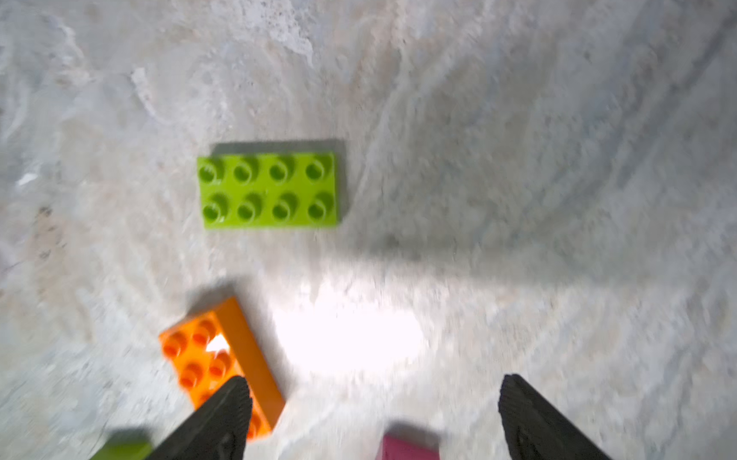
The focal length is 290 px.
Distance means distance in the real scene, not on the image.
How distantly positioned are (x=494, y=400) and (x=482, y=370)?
1.9 centimetres

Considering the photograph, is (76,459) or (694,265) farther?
(76,459)

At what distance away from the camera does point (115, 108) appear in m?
0.145

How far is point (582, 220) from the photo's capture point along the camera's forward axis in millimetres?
137

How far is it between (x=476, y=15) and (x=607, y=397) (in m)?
0.189

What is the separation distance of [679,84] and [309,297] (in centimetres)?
19.7

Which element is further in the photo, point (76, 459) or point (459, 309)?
point (76, 459)

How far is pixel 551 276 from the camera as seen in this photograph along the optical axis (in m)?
0.142

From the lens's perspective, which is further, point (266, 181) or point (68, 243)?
point (68, 243)

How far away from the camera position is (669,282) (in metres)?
0.141

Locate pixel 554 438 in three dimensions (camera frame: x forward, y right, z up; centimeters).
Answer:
(6.7, 4.3, -4.5)

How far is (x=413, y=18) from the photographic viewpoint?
128 mm

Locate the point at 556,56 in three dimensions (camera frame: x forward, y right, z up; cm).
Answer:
(12.7, 8.4, 7.2)

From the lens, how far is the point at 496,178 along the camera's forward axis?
13.6 centimetres

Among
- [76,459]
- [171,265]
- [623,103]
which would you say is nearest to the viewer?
[623,103]

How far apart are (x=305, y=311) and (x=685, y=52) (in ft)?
0.689

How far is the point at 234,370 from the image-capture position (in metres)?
0.140

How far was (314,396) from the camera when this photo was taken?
164 millimetres

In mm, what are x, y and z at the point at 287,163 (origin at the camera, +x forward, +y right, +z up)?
(130, -37, 28)

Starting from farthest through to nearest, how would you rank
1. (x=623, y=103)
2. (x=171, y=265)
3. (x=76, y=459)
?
(x=76, y=459) > (x=171, y=265) > (x=623, y=103)

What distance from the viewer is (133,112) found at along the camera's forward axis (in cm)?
14.5

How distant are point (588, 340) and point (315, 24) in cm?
19.8

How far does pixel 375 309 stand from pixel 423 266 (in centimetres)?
3.3
